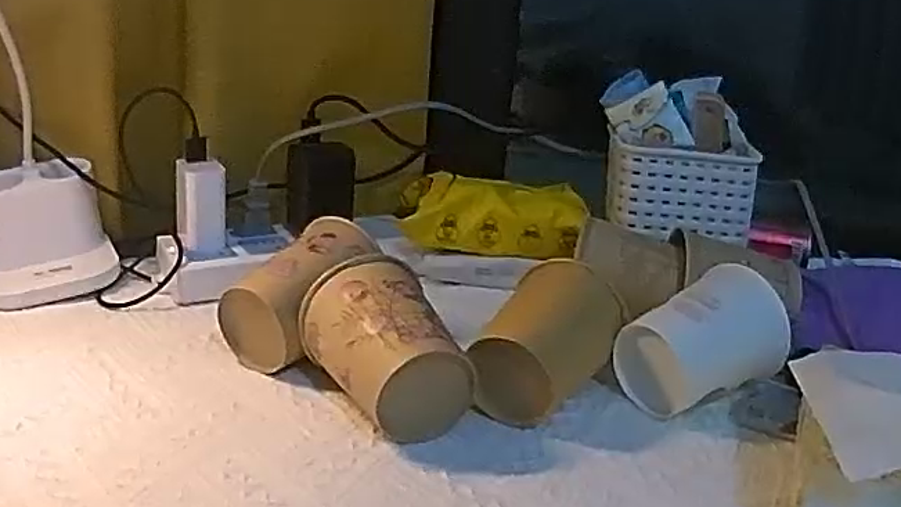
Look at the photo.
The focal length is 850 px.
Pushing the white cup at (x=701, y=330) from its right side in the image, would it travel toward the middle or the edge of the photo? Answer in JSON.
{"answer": "the middle"}

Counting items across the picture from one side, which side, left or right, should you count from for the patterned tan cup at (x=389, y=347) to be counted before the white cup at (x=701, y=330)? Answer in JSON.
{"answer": "left"}

